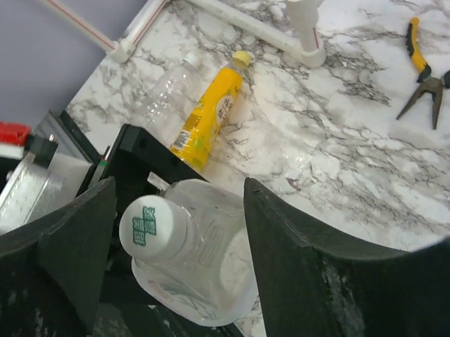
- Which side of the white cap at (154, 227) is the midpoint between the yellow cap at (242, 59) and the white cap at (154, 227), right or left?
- Right
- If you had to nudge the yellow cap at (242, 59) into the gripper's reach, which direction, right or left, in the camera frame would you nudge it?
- Left
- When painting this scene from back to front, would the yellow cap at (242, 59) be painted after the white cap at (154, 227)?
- No
